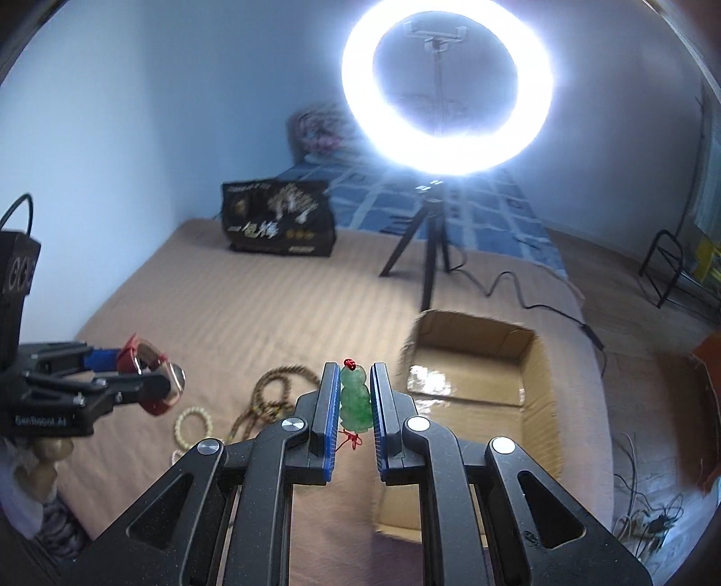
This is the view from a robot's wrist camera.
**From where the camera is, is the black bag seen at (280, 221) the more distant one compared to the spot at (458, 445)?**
Yes

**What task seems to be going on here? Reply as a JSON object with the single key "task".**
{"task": "picking up small accessories, probably to put them in the cardboard box"}

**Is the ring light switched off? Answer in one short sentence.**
No, the ring light is glowing brightly.

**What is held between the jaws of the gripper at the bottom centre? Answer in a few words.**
A green pendant with red cord

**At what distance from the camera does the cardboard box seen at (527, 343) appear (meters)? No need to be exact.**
0.31 meters, roughly.

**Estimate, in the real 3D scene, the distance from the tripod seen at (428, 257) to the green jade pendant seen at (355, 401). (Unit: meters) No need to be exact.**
0.32 meters

